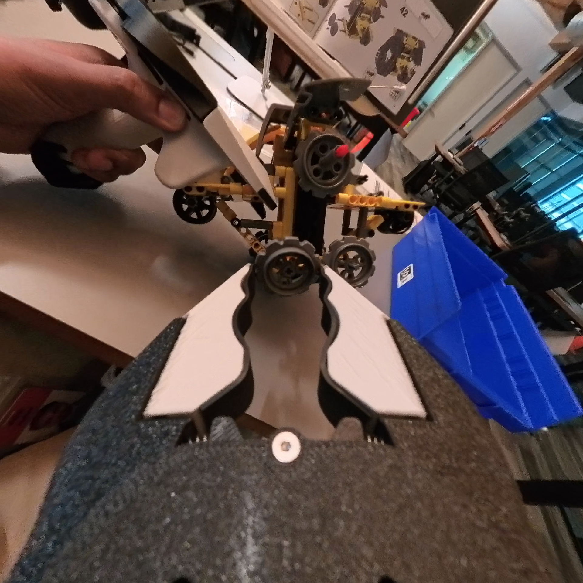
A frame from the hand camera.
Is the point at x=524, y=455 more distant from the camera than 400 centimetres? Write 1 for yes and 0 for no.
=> 0
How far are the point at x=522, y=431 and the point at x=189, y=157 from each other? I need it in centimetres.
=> 47.4
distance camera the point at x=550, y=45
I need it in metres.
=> 4.406
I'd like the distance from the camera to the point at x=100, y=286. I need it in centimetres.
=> 17.4
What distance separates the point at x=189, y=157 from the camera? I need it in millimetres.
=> 159
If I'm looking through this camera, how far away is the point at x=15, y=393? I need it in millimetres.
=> 230
